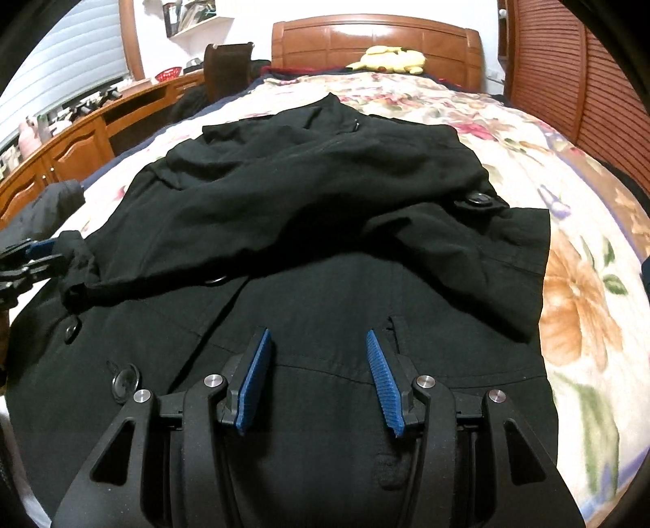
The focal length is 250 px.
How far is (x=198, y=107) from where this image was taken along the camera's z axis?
1.00 metres

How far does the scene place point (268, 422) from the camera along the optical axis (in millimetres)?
89

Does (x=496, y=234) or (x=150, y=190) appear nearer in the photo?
(x=496, y=234)

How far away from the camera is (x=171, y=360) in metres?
0.10

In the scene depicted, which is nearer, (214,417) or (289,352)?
(214,417)

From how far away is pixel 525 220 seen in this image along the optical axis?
5.13 inches

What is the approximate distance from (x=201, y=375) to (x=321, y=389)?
58 mm

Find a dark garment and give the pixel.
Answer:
(53, 202)

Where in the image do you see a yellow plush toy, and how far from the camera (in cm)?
(390, 59), 104.0 cm

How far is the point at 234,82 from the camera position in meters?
1.11

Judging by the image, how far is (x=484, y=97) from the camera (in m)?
0.92

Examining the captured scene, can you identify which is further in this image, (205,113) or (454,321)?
(205,113)

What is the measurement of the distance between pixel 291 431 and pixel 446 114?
709 mm

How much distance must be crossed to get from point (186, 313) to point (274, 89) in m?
1.33

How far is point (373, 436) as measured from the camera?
82 millimetres

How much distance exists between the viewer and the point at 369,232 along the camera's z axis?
0.15 m

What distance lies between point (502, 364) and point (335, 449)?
0.09 metres

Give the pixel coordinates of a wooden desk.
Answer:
(73, 146)

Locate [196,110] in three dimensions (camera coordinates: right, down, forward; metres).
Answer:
(-0.640, -0.833, 1.001)

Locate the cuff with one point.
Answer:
[77, 263]

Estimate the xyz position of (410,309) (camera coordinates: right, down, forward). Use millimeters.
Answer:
(51, 22, 129)
